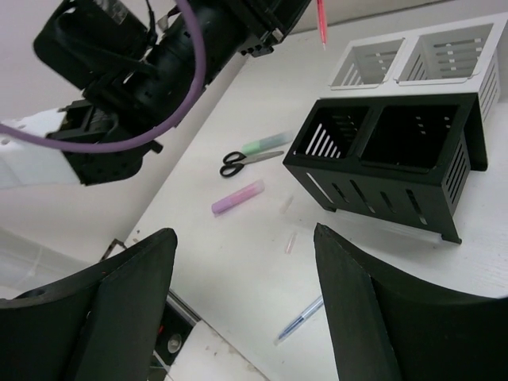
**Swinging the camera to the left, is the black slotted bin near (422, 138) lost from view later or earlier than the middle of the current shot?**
Earlier

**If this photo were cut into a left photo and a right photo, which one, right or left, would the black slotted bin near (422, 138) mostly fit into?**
Right

